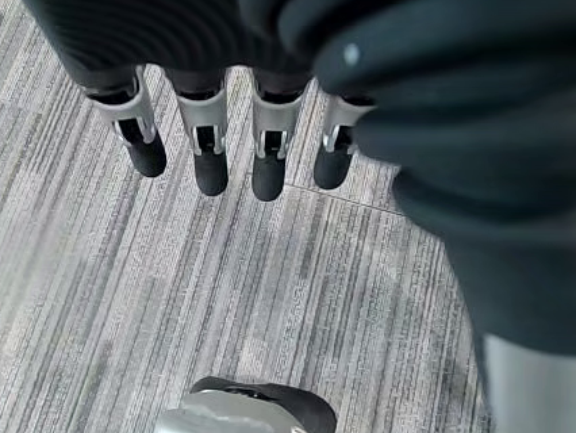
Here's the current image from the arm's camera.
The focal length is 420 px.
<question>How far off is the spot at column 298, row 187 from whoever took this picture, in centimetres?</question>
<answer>59.5 centimetres</answer>
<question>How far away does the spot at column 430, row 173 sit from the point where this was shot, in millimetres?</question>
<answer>66 millimetres</answer>
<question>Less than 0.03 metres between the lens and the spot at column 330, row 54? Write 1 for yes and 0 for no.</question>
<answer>0</answer>
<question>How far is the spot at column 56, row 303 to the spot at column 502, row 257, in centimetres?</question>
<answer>55.9 centimetres</answer>
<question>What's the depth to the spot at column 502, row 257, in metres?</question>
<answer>0.063 metres</answer>
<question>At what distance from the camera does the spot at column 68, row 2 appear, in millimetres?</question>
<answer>72 millimetres</answer>
